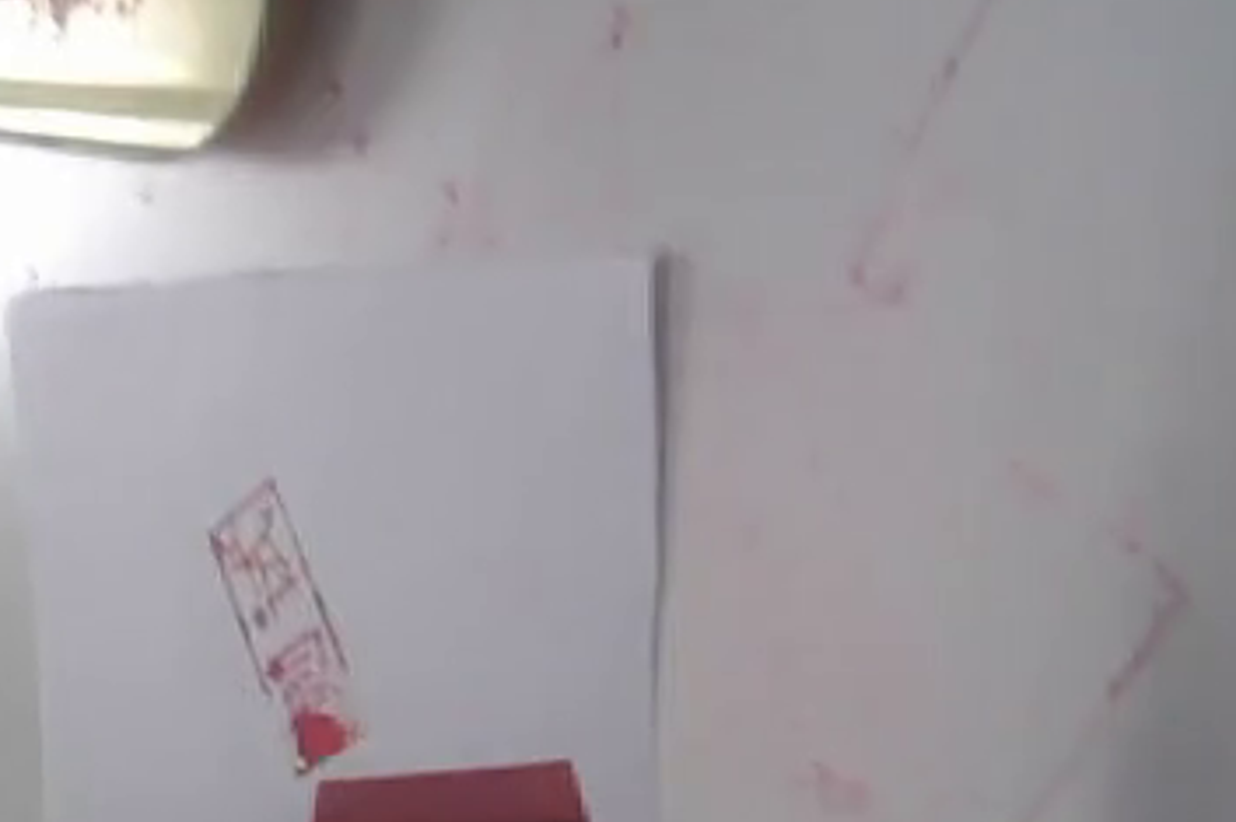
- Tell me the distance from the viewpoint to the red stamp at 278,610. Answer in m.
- about 0.237 meters
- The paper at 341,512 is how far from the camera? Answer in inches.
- about 8.8 inches
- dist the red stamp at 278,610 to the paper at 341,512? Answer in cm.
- about 2.1 centimeters
